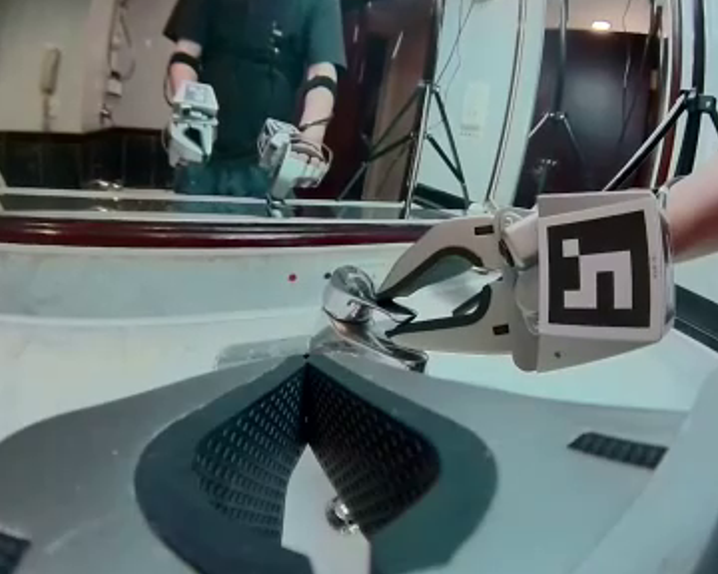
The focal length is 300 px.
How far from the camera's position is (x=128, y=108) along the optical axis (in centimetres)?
140.2

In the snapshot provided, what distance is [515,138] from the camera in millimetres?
821

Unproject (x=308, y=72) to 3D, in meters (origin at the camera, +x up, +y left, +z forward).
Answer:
(0.622, 0.134, 0.720)

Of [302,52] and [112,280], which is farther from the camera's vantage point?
[302,52]

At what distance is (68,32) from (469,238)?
6.257 feet

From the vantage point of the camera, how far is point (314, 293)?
43.2 cm

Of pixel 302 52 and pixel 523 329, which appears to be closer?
pixel 523 329

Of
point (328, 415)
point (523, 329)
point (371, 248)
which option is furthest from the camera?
point (371, 248)

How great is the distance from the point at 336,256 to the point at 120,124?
2119 millimetres

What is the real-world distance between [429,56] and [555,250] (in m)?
0.804

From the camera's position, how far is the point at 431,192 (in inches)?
43.84

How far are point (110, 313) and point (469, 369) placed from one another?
452mm

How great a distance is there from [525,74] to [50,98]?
2076 mm

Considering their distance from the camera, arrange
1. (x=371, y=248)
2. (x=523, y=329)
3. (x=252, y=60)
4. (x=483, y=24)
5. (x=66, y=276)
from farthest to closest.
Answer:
(x=483, y=24)
(x=252, y=60)
(x=371, y=248)
(x=66, y=276)
(x=523, y=329)

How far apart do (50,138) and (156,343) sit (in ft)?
5.428

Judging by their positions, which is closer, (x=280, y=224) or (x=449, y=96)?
(x=280, y=224)

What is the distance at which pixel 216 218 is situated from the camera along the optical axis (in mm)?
318

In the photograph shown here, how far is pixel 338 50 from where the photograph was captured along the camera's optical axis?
2.366 ft

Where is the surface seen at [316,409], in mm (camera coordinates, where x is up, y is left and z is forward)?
(-46, 15, 111)

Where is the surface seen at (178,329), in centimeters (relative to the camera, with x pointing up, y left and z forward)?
(-6.1, 21.3, 33.0)

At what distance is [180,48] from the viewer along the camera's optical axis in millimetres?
540

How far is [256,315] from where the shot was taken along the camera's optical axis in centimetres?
39.3

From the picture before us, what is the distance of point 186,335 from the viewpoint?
32.8 cm
